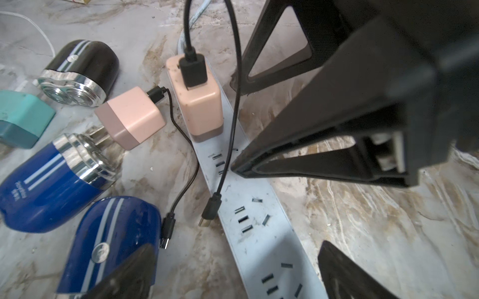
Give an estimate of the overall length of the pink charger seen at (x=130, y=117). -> 0.062 m
